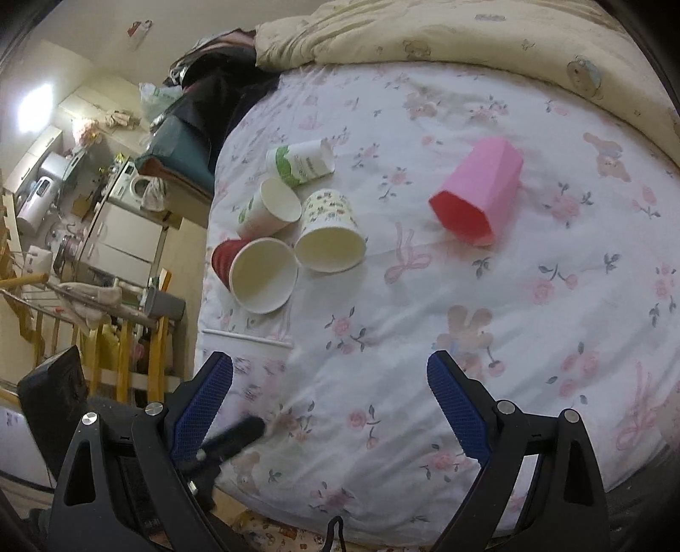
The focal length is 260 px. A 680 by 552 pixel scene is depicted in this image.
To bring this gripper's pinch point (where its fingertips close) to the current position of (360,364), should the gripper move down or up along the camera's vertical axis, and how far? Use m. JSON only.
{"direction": "down", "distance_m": 0.040}

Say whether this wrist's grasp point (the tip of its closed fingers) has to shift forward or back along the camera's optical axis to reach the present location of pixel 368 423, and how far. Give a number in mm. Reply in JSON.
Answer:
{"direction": "forward", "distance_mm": 78}

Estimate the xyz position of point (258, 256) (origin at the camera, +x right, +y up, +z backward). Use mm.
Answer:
(-79, 29, -283)

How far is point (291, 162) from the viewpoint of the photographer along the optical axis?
1.083 feet

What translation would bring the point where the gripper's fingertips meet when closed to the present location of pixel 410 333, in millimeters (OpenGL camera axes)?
(70, -9, -90)

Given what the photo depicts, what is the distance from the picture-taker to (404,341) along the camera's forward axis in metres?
0.220

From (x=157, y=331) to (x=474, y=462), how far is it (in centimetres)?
167.2

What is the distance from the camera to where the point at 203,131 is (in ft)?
1.813

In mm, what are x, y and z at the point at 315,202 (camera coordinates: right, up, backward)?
(-14, 83, -263)

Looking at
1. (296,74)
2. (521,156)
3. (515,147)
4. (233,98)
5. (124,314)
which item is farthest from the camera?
(124,314)

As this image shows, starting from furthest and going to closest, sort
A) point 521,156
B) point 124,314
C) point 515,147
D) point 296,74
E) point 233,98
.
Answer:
point 124,314 → point 233,98 → point 296,74 → point 515,147 → point 521,156

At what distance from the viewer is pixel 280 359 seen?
0.287 meters

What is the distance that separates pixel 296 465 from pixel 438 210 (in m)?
0.281

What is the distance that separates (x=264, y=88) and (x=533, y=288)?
95.8 centimetres

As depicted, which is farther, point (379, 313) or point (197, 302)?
point (197, 302)

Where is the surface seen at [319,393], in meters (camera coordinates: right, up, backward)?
(-0.010, -0.112, -0.247)

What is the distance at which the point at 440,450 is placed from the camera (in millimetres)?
161

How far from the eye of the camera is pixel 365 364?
0.234m

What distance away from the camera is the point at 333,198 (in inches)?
10.42

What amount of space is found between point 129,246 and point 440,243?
2.743m

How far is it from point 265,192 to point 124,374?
1564mm

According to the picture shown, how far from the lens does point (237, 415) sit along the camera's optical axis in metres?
0.281

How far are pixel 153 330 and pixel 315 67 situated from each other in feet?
5.341

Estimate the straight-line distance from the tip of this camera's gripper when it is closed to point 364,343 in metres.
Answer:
0.120

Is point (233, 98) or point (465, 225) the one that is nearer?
point (465, 225)

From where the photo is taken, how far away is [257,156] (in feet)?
1.591

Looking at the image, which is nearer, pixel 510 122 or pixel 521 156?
pixel 521 156
